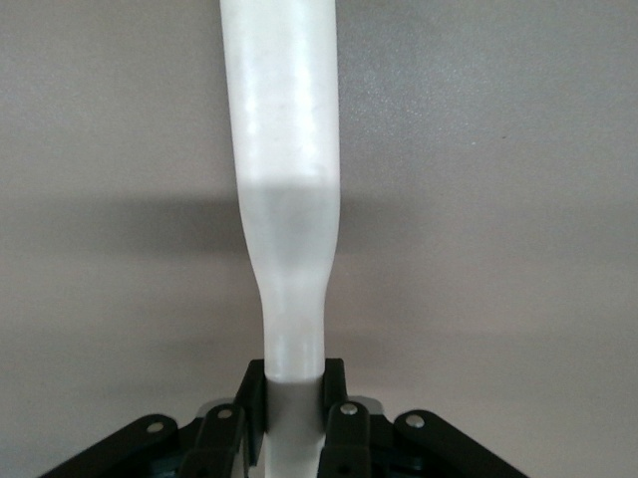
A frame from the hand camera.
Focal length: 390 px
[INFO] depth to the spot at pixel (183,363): 20.5 cm.
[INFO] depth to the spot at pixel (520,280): 19.2 cm.
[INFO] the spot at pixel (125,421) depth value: 21.4 cm.
